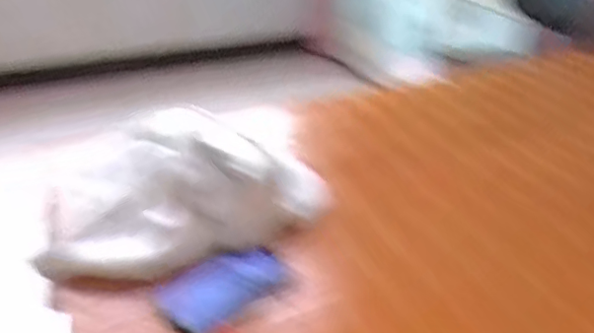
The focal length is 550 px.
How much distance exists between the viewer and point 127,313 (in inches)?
25.94

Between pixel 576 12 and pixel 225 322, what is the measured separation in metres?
1.715

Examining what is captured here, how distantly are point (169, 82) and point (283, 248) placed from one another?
1.445 metres

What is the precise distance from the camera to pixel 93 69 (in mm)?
2180

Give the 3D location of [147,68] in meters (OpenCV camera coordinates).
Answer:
(-0.589, -0.387, 2.166)

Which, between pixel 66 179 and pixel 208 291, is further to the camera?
pixel 66 179

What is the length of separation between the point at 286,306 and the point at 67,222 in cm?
37.3

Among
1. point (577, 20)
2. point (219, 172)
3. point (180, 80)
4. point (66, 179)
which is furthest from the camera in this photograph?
point (180, 80)

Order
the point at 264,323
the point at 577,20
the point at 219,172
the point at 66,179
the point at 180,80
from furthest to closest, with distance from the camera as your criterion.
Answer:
the point at 180,80 → the point at 577,20 → the point at 66,179 → the point at 219,172 → the point at 264,323

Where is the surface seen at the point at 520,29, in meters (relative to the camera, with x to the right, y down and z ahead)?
(0.786, -0.484, 1.935)

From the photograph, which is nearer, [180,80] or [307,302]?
[307,302]

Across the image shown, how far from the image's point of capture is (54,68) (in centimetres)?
210.3

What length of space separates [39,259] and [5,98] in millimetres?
1585

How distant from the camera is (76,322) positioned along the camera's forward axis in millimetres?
649

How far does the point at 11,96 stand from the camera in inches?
80.20

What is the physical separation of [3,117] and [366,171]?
1481mm

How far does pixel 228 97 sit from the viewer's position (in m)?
2.313

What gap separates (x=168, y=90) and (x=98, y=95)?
38.6 centimetres

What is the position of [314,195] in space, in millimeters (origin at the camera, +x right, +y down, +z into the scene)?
(28, 47, 884)

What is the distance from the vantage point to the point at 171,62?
2.245 meters

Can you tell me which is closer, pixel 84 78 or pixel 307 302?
pixel 307 302

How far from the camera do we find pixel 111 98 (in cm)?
208.6

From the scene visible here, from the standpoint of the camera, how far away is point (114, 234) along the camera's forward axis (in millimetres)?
719
